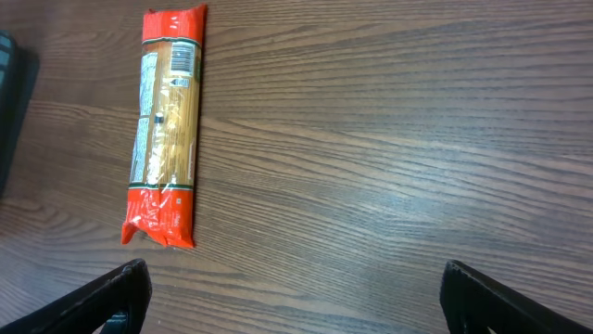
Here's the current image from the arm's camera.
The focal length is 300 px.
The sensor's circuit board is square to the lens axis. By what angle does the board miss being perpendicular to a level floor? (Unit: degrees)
67 degrees
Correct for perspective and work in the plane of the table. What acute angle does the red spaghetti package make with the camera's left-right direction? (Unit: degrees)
88 degrees
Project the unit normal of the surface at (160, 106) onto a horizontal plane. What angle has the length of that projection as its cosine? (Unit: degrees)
61 degrees
